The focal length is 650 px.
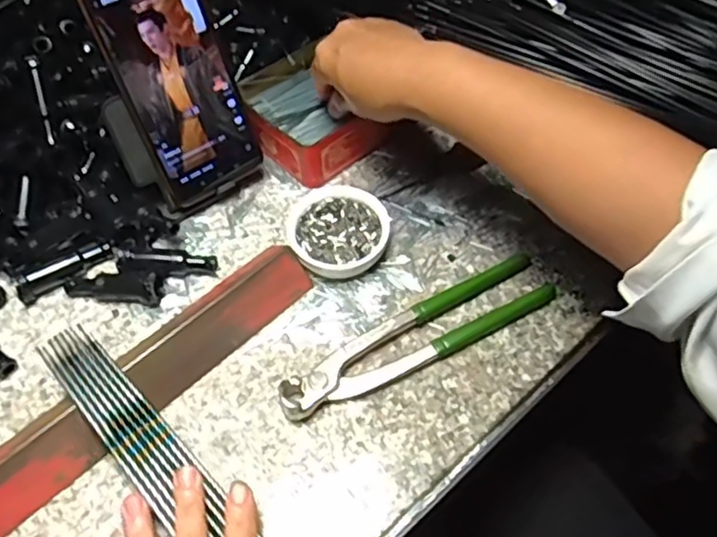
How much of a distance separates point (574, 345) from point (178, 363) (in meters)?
0.262

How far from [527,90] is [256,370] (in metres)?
0.247

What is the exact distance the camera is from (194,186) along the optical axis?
0.496 metres

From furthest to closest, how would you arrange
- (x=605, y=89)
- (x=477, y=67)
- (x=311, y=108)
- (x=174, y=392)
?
(x=311, y=108)
(x=605, y=89)
(x=174, y=392)
(x=477, y=67)

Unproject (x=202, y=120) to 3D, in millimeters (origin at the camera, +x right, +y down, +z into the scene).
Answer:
(-115, -112, 480)

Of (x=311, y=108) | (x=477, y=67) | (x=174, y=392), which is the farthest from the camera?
(x=311, y=108)

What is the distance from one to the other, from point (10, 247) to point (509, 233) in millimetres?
368

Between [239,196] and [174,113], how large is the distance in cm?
8.9

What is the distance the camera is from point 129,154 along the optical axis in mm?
469

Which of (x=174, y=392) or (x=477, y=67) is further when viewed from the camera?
(x=174, y=392)

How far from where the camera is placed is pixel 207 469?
1.338 feet

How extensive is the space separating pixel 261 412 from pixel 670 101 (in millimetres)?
357

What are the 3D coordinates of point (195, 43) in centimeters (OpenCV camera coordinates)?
(-11.5, -16.2, 45.5)

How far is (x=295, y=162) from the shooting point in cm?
51.9

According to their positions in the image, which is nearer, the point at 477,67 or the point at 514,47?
the point at 477,67

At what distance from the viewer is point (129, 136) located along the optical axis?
46.1 centimetres

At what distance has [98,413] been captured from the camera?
15.69 inches

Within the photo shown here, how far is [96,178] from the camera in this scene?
51.0cm

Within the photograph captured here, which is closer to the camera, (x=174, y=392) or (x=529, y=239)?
(x=174, y=392)

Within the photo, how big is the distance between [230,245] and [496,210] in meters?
0.209

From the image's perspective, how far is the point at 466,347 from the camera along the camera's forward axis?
449 millimetres

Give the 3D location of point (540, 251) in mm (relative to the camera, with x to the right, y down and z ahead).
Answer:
(139, -15, 493)

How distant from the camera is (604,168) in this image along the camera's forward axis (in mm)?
342
